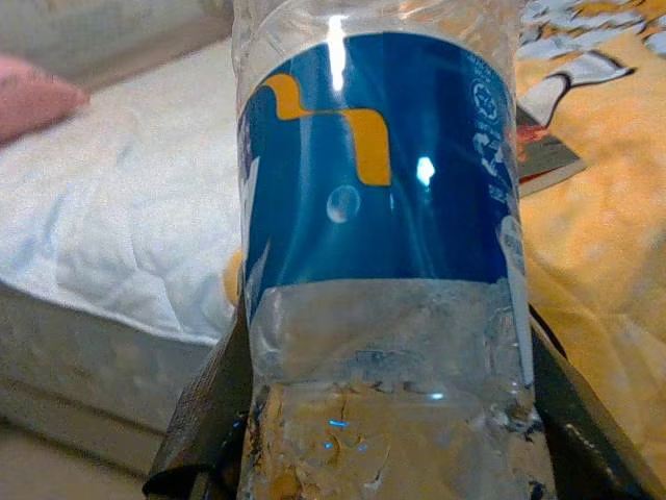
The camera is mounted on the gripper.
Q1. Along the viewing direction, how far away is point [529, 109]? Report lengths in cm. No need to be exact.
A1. About 38 cm

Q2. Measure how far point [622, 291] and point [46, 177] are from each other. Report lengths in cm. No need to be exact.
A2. About 75 cm

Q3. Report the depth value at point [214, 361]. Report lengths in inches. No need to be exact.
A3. About 3 in

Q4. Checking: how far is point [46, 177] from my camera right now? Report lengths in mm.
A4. About 661 mm

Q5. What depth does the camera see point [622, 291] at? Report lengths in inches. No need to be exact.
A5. About 9 in

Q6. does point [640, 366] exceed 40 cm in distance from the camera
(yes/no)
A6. No

